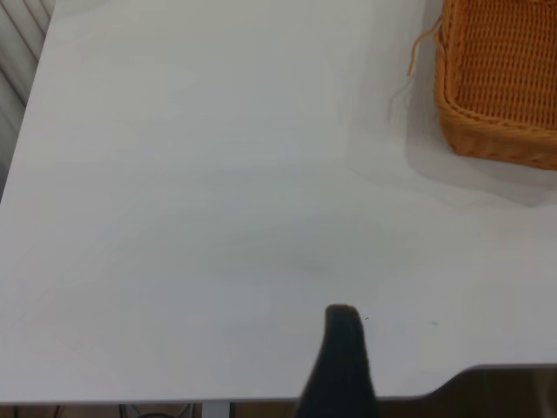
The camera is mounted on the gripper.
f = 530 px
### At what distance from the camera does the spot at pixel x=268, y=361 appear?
Around 44.6 centimeters.

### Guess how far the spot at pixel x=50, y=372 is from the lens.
Around 45.1 centimeters.

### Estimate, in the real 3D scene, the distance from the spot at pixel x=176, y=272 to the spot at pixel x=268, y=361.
Around 11.9 centimeters.

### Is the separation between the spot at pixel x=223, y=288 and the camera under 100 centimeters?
Yep.

